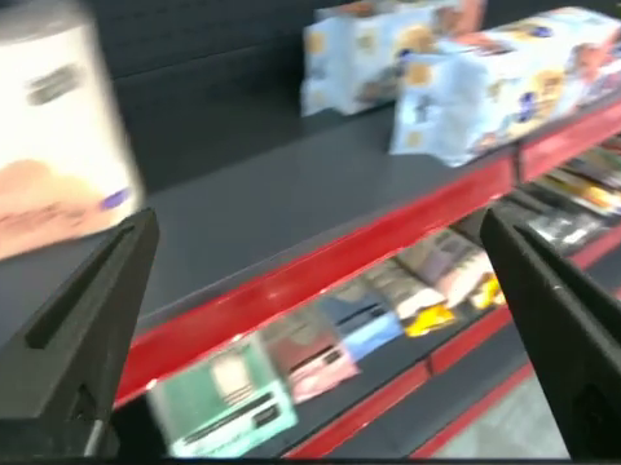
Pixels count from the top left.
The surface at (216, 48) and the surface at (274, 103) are 10.4 cm apart.
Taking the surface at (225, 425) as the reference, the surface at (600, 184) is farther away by 48.6 cm.
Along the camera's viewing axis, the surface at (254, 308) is 32.2 cm out.
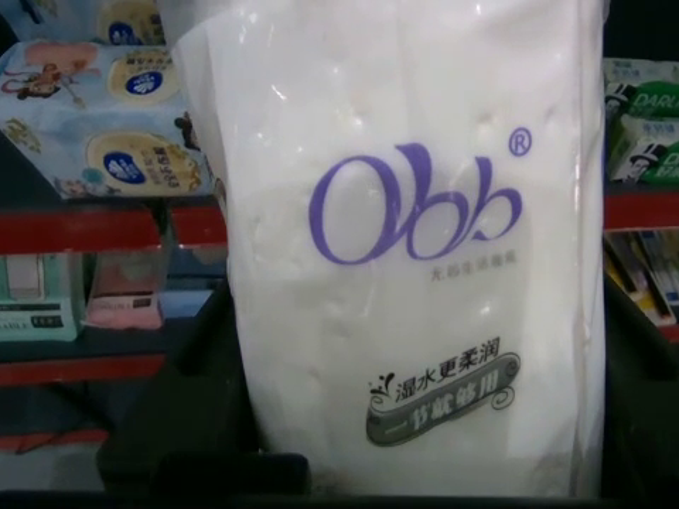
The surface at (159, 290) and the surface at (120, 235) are 37.8 cm apart.
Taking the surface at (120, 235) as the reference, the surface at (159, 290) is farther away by 35.6 cm.
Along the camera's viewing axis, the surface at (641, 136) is 36.7 cm out.
